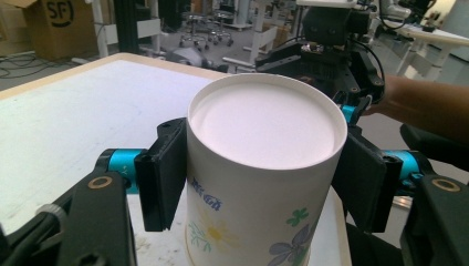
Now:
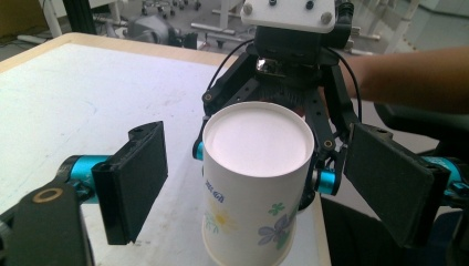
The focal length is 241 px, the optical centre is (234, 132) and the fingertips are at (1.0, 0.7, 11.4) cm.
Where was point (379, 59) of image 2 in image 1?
[411, 81]
